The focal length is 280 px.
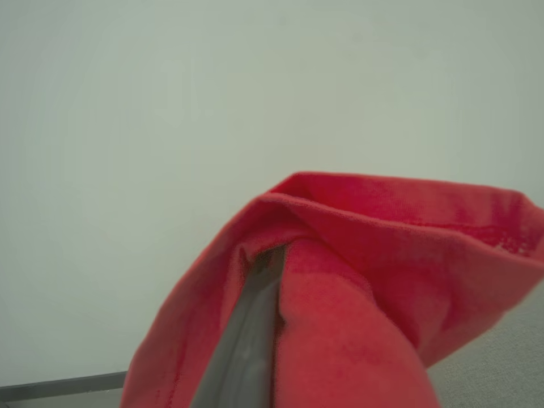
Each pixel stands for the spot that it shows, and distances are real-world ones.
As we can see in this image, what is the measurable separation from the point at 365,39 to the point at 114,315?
2.482ft

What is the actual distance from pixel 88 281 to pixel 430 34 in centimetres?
81.4

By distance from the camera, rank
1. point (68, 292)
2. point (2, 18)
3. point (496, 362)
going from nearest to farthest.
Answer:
point (496, 362) < point (2, 18) < point (68, 292)

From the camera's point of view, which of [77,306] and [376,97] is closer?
[376,97]

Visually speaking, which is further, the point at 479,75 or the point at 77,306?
the point at 77,306

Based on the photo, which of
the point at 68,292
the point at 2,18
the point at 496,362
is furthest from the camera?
the point at 68,292

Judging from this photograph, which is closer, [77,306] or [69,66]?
[69,66]

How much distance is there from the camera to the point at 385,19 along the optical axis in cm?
45.3

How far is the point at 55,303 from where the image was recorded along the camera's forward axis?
63.5 cm

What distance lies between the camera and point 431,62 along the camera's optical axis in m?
0.47

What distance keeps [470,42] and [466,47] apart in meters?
0.01

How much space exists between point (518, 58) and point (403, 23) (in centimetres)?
22.5

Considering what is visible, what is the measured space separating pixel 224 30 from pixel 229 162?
0.21m

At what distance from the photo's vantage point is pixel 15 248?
23.44 inches

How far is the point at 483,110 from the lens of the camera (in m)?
0.49

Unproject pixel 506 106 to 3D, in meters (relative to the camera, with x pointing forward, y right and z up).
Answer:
(0.486, 0.439, 0.186)

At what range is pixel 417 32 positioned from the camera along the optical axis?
45.7 centimetres

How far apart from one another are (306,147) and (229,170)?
15.0cm

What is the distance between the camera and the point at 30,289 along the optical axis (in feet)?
2.05

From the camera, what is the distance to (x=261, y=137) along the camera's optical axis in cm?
51.9

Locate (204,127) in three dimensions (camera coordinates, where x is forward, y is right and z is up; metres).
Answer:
(0.517, -0.118, 0.133)

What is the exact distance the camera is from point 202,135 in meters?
0.52

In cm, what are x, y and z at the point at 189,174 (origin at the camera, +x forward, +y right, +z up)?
(54.3, -15.2, 5.4)
